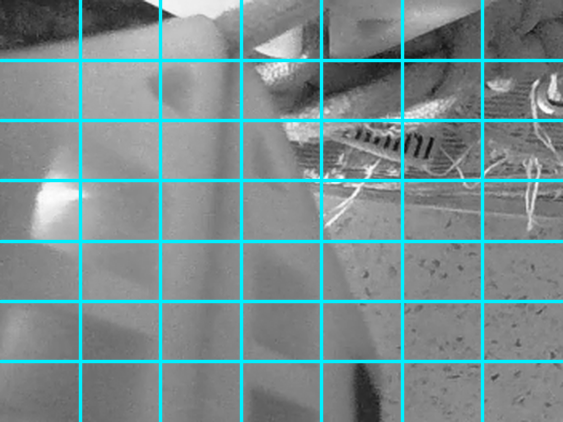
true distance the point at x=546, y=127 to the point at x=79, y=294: 111 mm
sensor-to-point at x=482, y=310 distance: 191 mm
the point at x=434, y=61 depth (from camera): 94 mm
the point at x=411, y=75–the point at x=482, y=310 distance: 119 mm
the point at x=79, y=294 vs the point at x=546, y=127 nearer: The point at x=79, y=294
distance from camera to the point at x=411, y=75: 93 mm
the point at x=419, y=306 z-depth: 190 mm
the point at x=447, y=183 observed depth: 132 mm
